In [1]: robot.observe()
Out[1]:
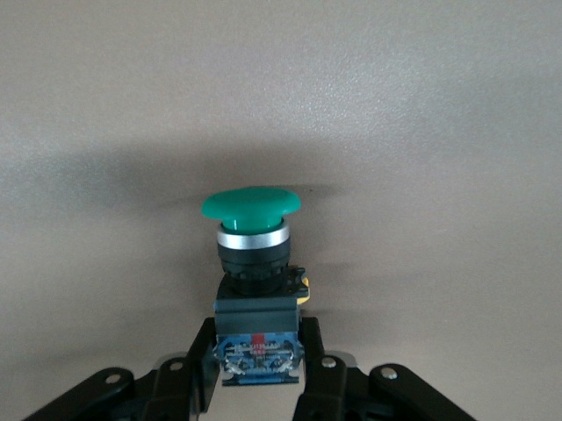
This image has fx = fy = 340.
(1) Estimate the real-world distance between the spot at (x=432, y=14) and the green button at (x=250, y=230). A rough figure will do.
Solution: 113 millimetres.
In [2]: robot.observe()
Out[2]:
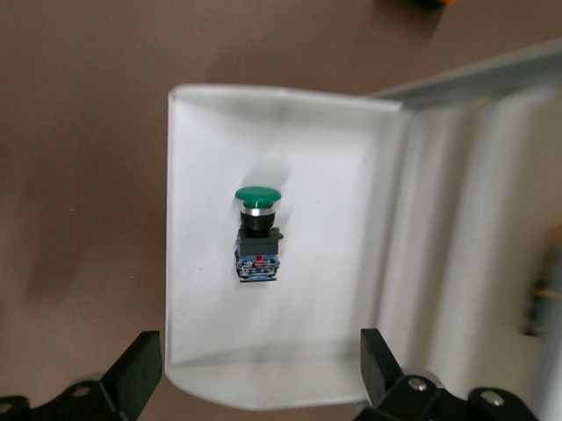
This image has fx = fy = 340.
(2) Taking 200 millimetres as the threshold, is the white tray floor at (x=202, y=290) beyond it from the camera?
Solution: Yep.
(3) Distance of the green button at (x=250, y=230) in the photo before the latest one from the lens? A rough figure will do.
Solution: 134 millimetres.
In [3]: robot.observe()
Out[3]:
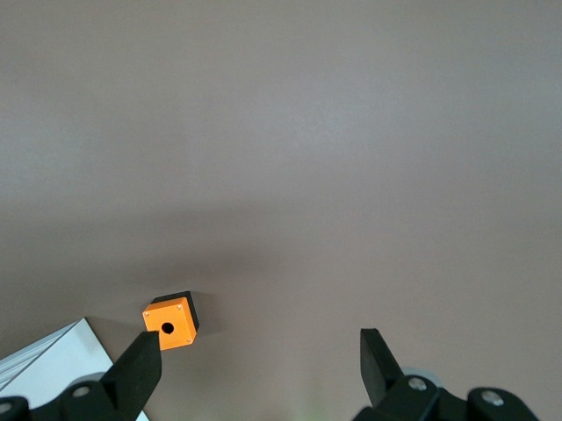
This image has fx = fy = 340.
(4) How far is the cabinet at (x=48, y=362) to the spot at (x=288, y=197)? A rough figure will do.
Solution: 472 millimetres.
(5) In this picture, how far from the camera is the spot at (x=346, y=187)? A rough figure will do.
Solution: 626 millimetres.
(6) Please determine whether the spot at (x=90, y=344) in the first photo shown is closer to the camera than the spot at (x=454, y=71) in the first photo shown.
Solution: Nope.
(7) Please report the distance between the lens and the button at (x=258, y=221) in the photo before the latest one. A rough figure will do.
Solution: 280 millimetres.
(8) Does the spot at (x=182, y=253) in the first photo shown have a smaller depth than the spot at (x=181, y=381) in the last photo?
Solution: Yep.
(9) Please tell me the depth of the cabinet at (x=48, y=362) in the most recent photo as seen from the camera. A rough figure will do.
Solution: 531 millimetres.
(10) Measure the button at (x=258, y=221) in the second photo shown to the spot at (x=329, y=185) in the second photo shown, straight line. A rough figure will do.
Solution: 85 millimetres.
